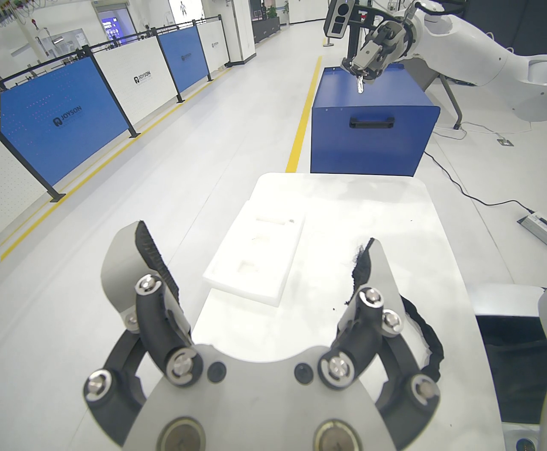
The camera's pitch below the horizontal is 46 deg.
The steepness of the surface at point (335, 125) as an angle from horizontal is 81 deg.
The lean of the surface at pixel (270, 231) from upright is 89 deg.
